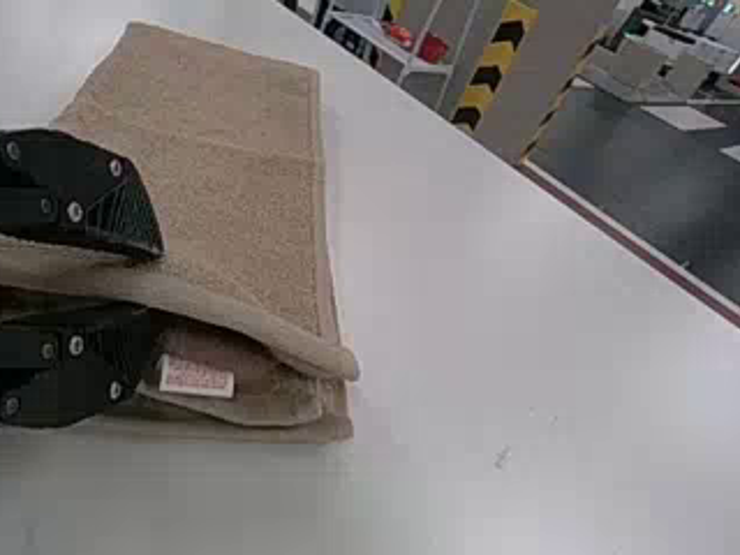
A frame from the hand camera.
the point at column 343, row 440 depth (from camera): 22.1 cm
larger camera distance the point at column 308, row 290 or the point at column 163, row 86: The point at column 163, row 86
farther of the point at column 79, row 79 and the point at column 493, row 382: The point at column 79, row 79
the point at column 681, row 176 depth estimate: 421.6 cm
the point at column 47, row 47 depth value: 39.7 cm
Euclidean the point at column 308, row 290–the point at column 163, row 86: 23.8 cm
